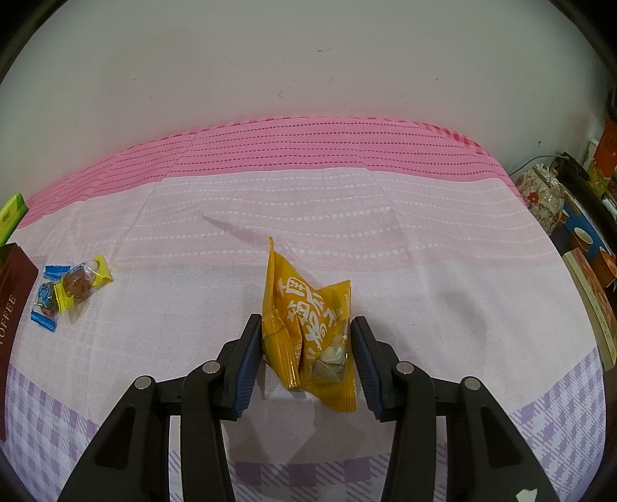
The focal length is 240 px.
* **3D dist point column 205, row 295 to the orange bag at column 309, row 321:** 7.7 centimeters.
* **less depth (point column 205, row 295 vs the orange bag at column 309, row 321):** The orange bag at column 309, row 321.
* **camera range to point column 205, row 104:** 28.2 centimeters.
